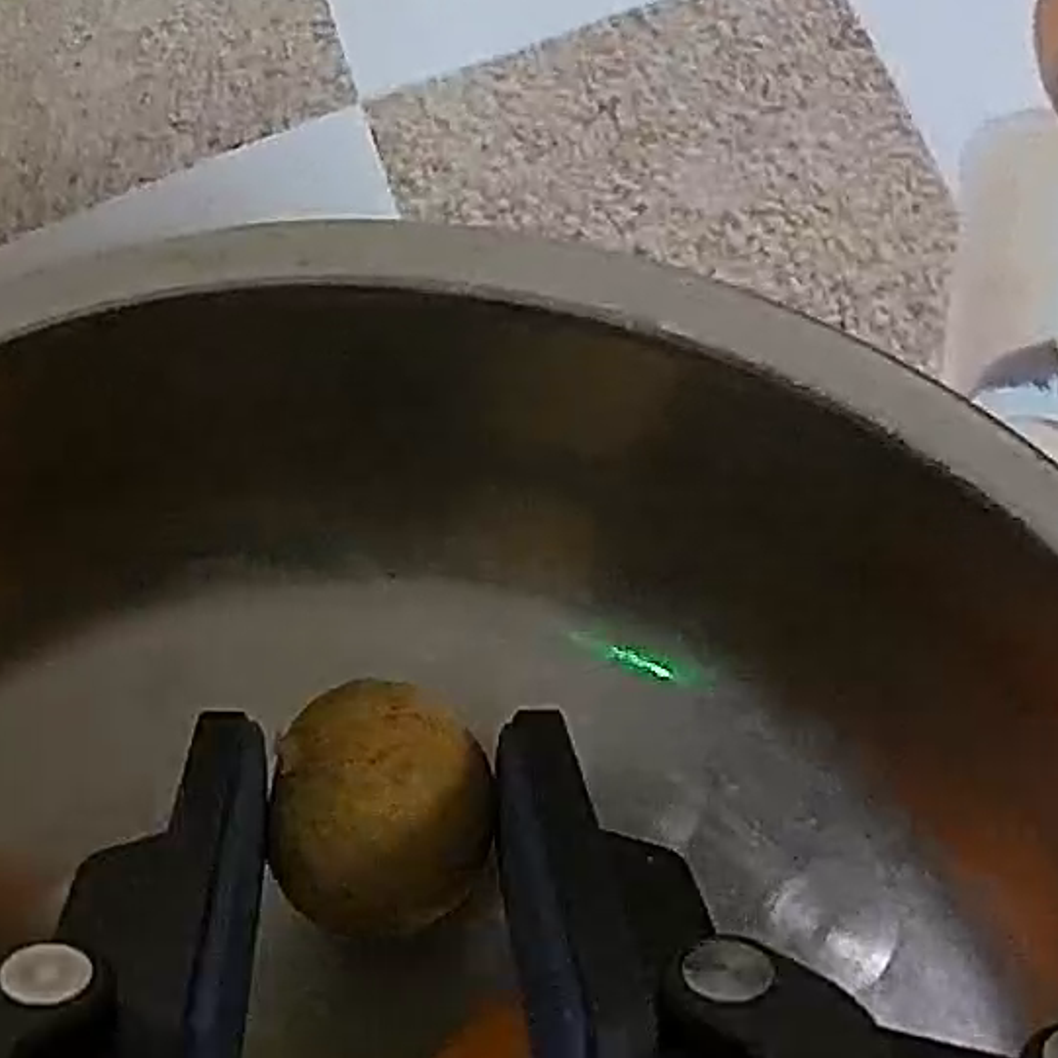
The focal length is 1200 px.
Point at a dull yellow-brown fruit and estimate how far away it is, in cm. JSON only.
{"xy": [388, 777], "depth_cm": 11.3}
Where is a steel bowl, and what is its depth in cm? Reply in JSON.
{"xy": [834, 636], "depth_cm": 11.2}
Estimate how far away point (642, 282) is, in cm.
10.9
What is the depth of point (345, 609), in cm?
13.6
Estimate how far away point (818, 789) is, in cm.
11.6
